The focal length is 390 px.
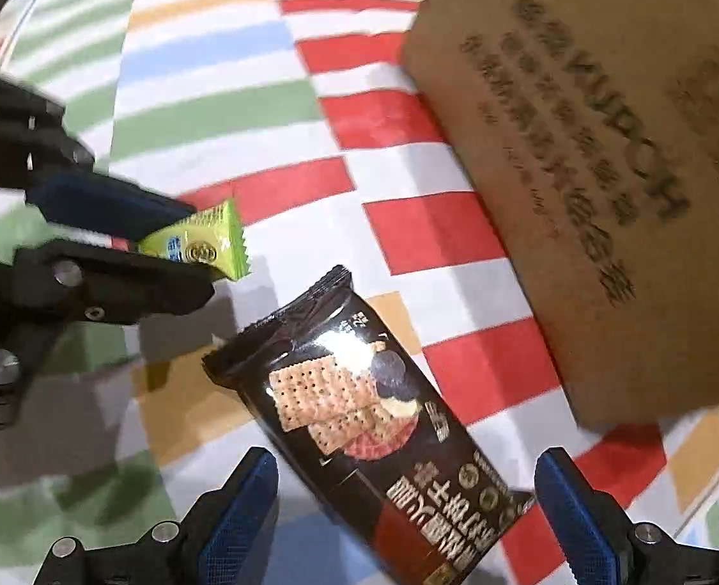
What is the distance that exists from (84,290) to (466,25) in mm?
180

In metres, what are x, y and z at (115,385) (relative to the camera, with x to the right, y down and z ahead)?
(-0.095, 0.032, 0.128)

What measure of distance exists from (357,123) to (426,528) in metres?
0.186

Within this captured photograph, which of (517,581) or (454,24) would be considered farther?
(454,24)

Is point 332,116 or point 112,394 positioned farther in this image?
point 332,116

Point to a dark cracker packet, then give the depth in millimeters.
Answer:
[376, 432], 124 millimeters

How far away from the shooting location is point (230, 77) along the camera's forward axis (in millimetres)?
192

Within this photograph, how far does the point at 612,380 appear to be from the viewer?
12.6 cm

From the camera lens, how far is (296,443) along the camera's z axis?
12.0 cm

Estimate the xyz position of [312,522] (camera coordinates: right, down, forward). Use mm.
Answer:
(-19, 80, 122)

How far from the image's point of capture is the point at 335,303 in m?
0.138

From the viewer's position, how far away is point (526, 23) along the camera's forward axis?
0.385 feet

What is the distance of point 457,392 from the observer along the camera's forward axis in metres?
0.150

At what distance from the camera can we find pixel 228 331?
0.471 feet

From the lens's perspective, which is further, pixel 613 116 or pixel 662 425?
pixel 662 425

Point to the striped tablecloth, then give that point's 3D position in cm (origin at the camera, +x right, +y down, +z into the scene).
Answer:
[209,112], at (-7.9, -9.4, 18.0)

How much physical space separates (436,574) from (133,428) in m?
0.121

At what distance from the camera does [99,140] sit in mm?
165

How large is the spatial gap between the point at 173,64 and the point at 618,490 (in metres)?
0.341
